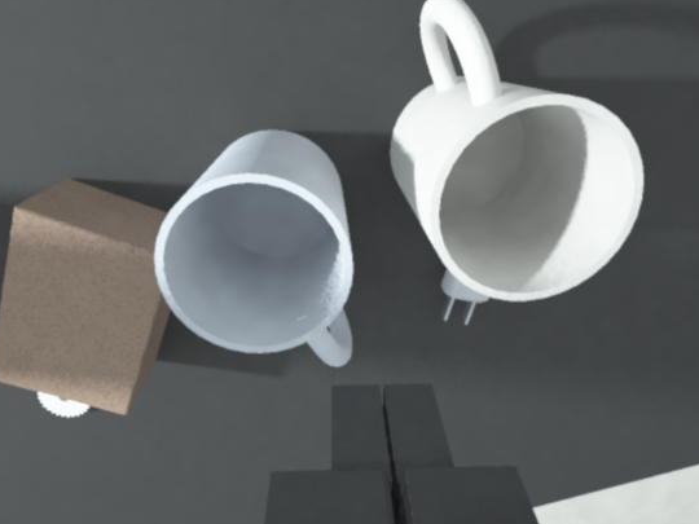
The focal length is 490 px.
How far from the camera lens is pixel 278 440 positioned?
12.94 inches

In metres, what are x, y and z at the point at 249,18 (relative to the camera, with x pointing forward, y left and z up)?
(0.227, 0.046, 0.113)

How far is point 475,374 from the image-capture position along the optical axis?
1.034ft

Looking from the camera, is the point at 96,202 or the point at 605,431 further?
the point at 605,431

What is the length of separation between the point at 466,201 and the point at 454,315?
72mm

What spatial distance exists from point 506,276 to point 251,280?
119 mm

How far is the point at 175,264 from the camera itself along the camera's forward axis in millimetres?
187

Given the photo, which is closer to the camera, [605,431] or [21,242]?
[21,242]

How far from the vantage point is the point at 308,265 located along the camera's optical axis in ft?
0.811

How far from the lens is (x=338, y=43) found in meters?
0.233

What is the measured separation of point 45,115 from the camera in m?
0.238

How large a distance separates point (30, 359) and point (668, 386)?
37.8 centimetres

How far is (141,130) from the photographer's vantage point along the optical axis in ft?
0.800

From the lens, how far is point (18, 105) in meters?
0.236

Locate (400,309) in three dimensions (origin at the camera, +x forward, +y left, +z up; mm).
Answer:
(293, -31, -29)

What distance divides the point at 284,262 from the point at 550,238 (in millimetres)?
133

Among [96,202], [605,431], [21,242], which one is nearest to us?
[21,242]
